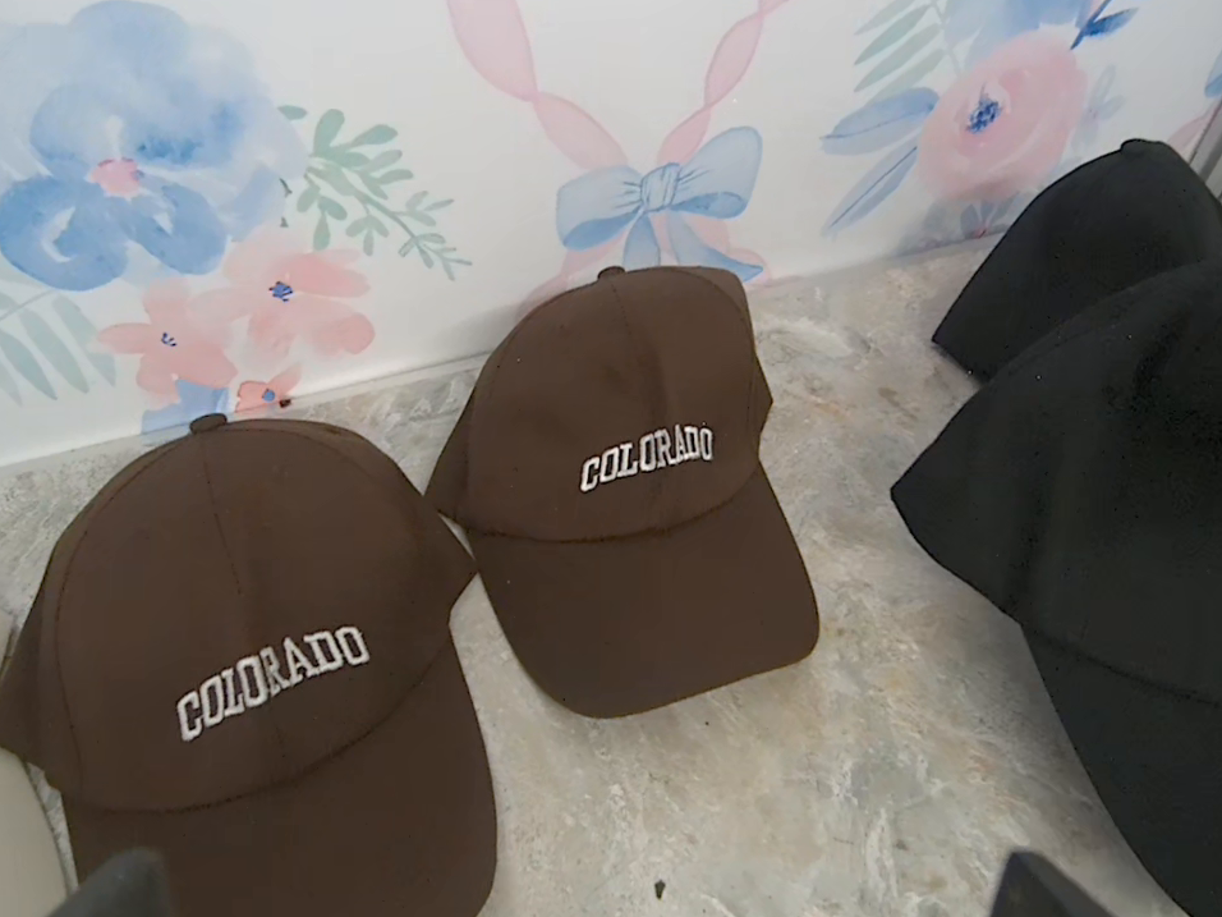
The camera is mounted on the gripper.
Quick check: width of the brown cap near (603, 489)? ~6.1 in
